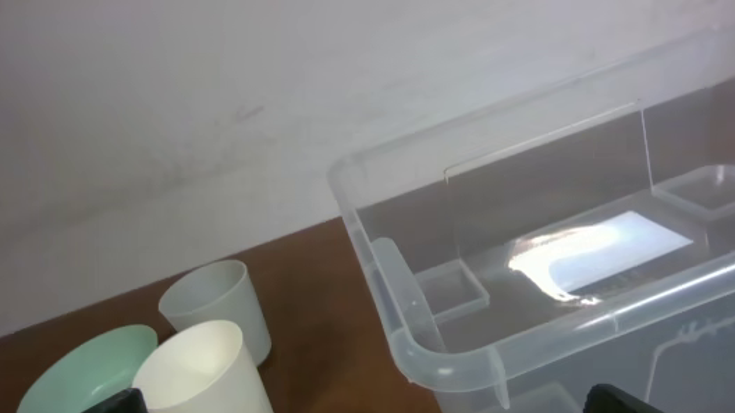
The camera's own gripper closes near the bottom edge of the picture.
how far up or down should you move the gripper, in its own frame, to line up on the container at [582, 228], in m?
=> down: 0.097 m
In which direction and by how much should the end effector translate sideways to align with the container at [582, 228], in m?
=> right: 0.200 m
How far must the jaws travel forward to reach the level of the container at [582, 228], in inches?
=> 12.8 in
